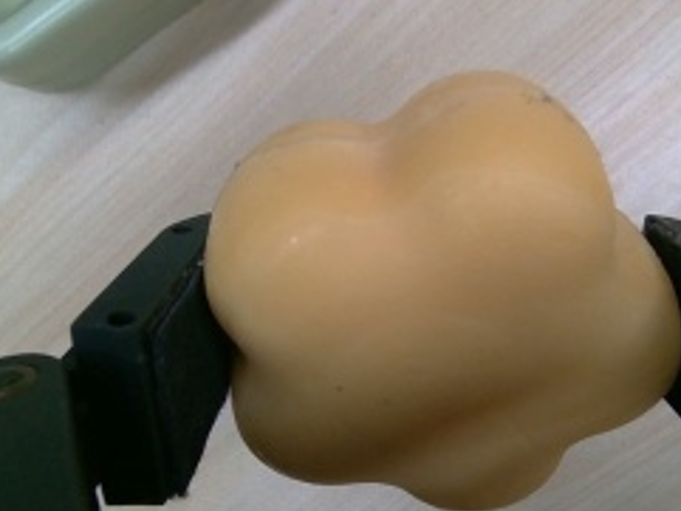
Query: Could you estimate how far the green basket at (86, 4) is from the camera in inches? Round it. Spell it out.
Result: Five inches
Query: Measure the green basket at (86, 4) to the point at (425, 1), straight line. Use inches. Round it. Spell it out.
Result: Three inches
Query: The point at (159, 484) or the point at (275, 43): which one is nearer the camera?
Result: The point at (159, 484)
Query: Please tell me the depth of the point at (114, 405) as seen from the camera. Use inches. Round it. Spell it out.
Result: Three inches
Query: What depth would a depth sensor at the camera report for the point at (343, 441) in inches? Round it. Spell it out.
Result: Three inches
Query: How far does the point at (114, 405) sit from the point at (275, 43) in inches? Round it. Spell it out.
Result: Four inches
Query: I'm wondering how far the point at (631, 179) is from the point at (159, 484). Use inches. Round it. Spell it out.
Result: Five inches
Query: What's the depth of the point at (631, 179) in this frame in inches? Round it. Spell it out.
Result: Six inches
